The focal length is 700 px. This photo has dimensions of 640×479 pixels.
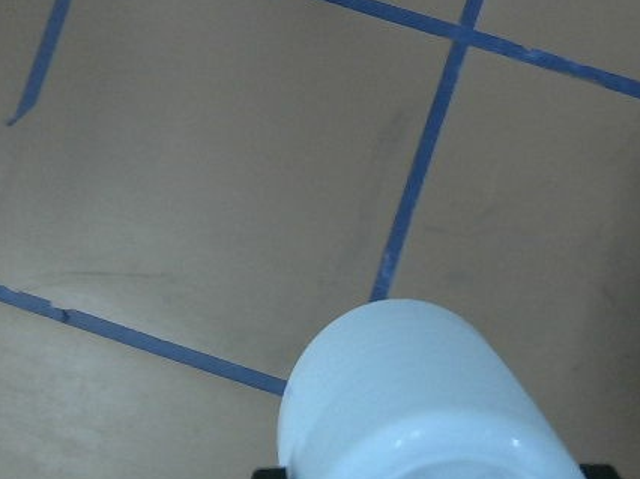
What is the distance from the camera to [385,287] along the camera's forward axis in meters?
0.420

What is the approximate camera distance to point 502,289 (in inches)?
16.19

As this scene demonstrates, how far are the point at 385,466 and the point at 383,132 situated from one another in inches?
12.67

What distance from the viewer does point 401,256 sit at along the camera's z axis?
0.419 m

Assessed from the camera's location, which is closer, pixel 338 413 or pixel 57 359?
pixel 338 413

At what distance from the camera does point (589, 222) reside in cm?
40.6

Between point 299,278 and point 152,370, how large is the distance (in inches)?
4.16

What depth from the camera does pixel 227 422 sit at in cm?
42.8

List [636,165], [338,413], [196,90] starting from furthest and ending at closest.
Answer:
[196,90] → [636,165] → [338,413]

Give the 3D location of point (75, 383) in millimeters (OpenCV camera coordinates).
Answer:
(-148, 88, 440)

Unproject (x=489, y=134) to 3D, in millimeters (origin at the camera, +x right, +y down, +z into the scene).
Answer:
(102, -64, 416)

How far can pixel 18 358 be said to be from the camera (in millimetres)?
445

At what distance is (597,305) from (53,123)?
0.350 meters

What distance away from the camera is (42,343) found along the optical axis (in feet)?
1.454

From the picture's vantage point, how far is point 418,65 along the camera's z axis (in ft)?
1.388

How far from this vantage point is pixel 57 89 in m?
0.449

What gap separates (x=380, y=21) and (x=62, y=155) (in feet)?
0.697

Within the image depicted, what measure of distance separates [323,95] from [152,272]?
151mm

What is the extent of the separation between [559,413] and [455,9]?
0.252 m

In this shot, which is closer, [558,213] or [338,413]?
[338,413]

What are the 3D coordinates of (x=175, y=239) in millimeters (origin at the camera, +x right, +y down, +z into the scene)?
(-88, 0, 436)

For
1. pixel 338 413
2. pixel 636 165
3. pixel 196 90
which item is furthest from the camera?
pixel 196 90

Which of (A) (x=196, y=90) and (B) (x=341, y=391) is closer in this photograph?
(B) (x=341, y=391)
